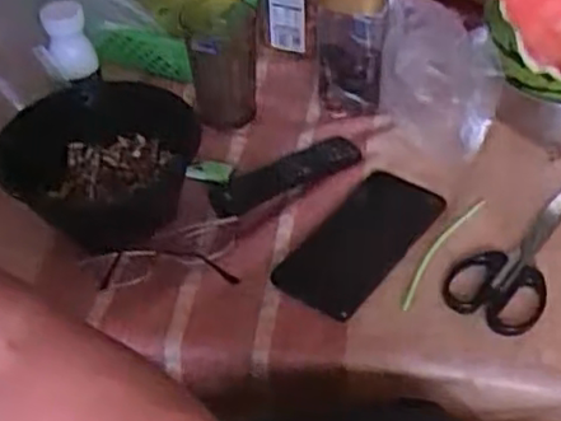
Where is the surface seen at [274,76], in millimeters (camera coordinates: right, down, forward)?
(-7, -144, 867)

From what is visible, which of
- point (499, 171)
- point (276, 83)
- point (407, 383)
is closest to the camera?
point (407, 383)

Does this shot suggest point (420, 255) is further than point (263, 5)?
No

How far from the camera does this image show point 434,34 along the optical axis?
73.8 cm

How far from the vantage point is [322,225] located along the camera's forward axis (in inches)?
27.05

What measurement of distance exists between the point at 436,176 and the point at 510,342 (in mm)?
181

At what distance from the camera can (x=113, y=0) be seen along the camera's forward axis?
81.7cm

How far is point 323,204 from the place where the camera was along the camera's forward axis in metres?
0.708

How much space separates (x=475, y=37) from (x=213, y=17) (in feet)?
0.815

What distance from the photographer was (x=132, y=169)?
0.721 metres

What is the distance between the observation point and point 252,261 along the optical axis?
0.666 meters

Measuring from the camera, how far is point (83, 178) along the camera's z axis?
71.0cm

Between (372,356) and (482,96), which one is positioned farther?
(482,96)

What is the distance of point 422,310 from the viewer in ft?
2.035

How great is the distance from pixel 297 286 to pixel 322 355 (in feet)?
0.221

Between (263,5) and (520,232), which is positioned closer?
(520,232)

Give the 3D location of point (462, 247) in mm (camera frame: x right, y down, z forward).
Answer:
(150, 30, 664)

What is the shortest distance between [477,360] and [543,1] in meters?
0.376

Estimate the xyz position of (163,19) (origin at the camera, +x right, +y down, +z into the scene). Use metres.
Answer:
(-0.119, -0.194, 0.822)

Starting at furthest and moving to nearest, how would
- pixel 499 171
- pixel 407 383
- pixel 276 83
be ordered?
pixel 276 83 → pixel 499 171 → pixel 407 383

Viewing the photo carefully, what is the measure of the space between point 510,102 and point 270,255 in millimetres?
259

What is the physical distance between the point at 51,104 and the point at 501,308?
42.3 centimetres

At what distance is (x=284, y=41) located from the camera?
88.1 cm
